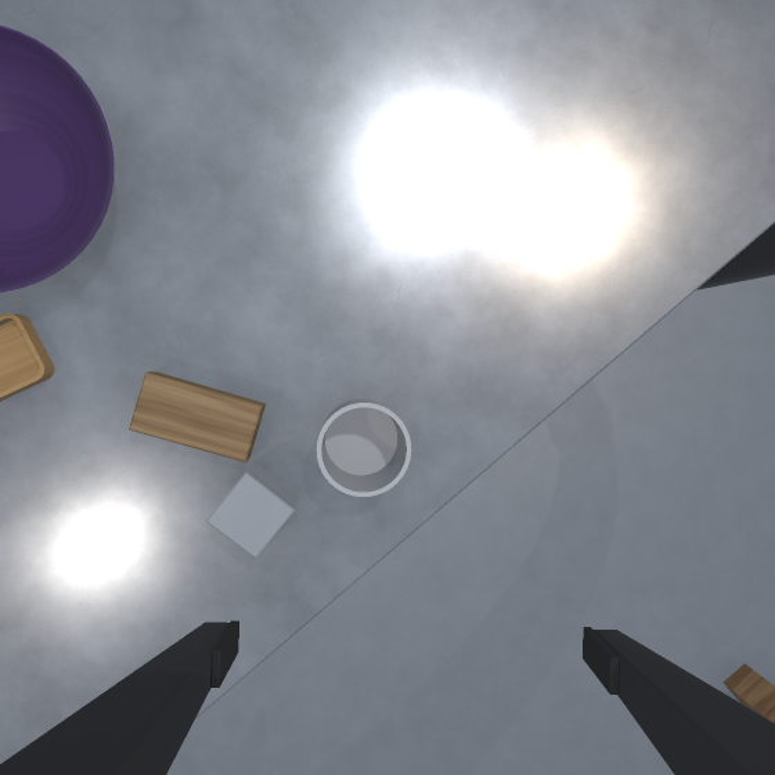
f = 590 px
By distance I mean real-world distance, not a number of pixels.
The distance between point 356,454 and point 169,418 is 14 centimeters.
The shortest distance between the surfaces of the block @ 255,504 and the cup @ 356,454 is 3 centimeters.
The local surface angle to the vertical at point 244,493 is 90 degrees.
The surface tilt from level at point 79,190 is 31 degrees.
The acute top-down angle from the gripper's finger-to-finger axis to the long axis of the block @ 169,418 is 15 degrees.
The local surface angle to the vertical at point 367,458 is 90 degrees.
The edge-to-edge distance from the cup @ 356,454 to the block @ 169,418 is 4 centimeters.
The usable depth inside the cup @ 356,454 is 5 centimeters.
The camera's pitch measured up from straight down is 5 degrees.
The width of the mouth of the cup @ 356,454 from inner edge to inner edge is 6 centimeters.
